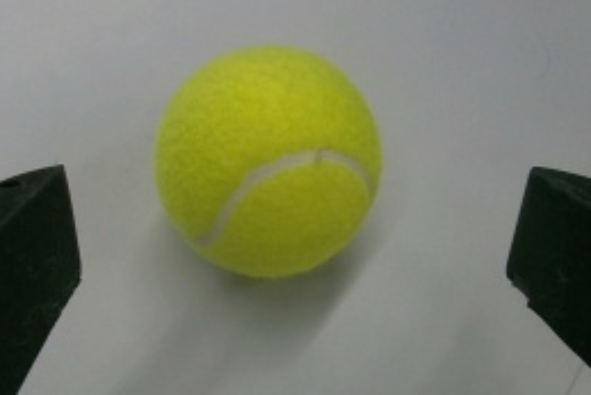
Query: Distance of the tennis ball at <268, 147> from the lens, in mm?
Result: ~117 mm
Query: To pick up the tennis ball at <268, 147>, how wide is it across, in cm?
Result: ~6.0 cm
